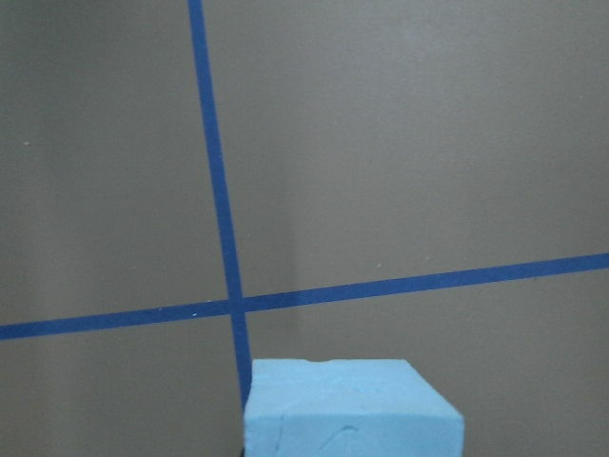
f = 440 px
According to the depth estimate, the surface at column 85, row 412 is 29.2 cm from the camera.
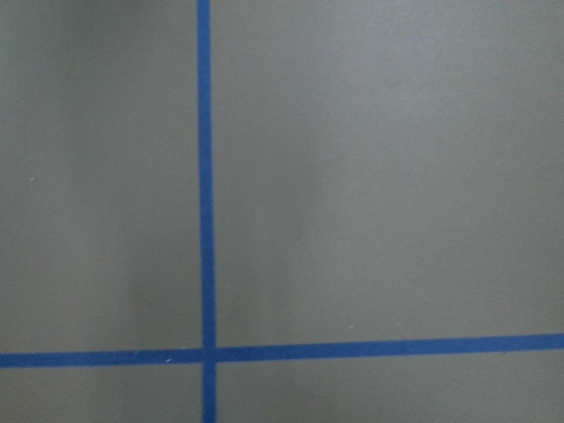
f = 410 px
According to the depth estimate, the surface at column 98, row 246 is 29.4 cm from the camera.
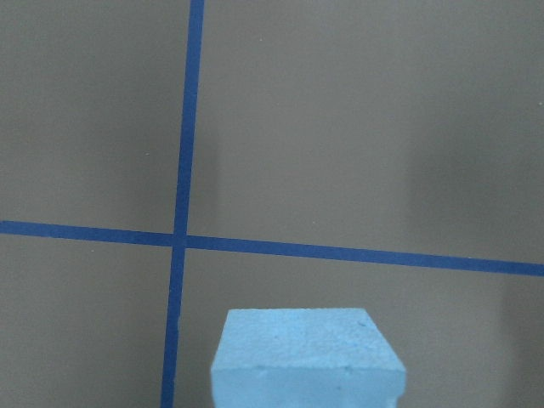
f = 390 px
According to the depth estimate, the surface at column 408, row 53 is 29.7 cm from the camera.
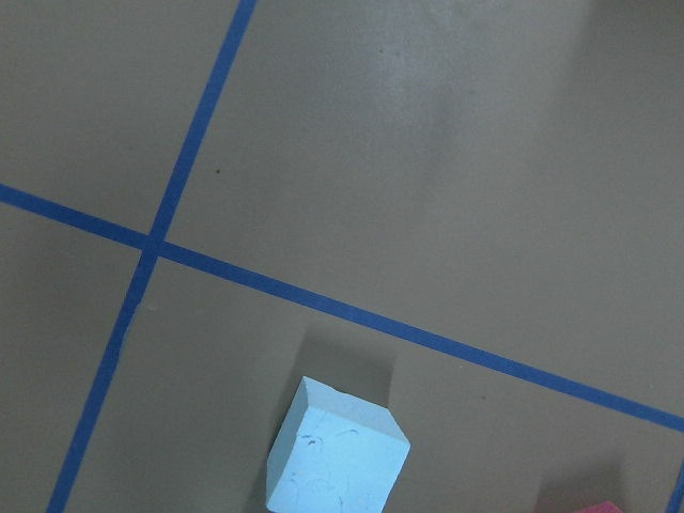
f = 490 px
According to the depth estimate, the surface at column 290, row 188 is 31.6 cm from the camera.
